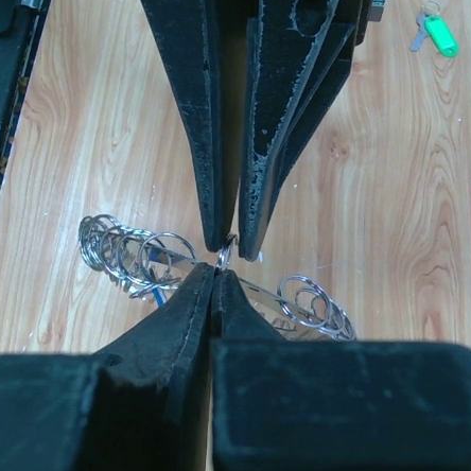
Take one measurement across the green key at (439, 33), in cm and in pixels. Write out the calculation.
Physical size ≈ 5.0 cm
Opposite edges: (428, 15), (454, 56)
Size in the image = √((454 − 428)² + (56 − 15)²) = 49 px
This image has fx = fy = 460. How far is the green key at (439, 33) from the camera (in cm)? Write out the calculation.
Depth = focal length × physical size / size in the image = 460 × 5.0 / 49 = 46.9 cm
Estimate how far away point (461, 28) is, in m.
0.472
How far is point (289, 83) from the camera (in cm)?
11.1
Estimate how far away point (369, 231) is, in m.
0.391
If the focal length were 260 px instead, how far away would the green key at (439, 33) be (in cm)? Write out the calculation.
Depth = focal length × physical size / size in the image = 260 × 5.0 / 49 = 26.5 cm
